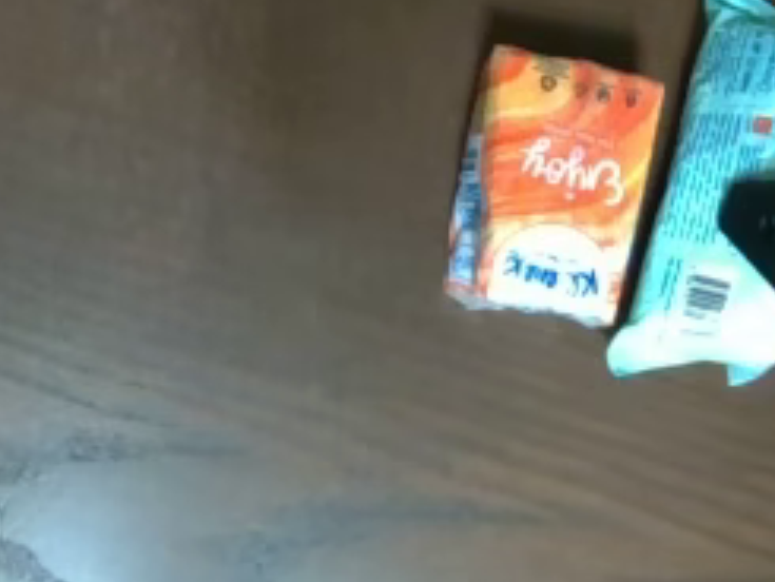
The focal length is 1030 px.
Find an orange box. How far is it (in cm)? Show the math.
Pixel: (564, 134)
Edge pixels: (527, 307), (576, 62)
Size in pixels = sqrt((576 - 527)^2 + (307 - 62)^2) = 250 px
Actual size ≈ 7.3 cm
Depth = focal length * actual size / size in pixels = 1030 * 7.3 / 250 = 30.1 cm
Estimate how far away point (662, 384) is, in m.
0.352
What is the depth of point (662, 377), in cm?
35.2
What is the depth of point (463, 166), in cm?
32.4
